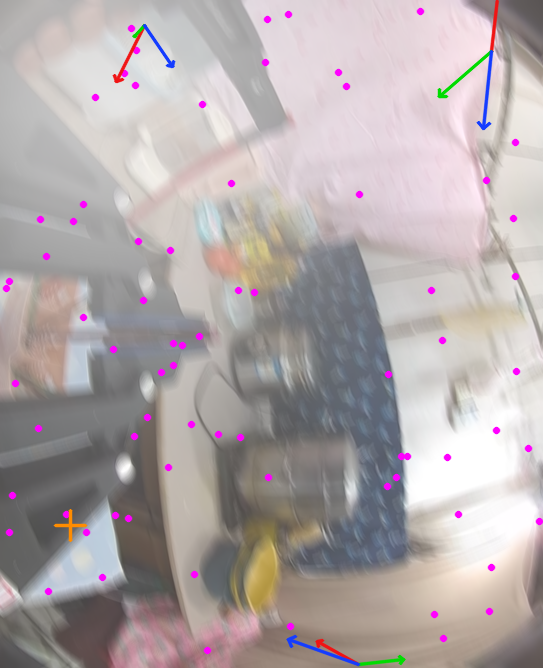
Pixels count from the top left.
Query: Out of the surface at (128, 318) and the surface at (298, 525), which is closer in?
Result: The surface at (128, 318).
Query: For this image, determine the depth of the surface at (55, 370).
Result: ~0.228 m.
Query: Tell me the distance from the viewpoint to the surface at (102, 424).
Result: ~0.055 m.
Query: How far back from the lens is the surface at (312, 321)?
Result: ~1.124 m.
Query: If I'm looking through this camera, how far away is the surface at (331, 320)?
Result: ~1.087 m.
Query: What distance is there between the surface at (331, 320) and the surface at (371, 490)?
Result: ~0.713 m.
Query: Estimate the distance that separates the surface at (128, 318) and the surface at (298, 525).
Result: ~0.855 m.
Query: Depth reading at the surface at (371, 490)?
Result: ~0.808 m.
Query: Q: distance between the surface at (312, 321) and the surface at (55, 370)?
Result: ~0.997 m.
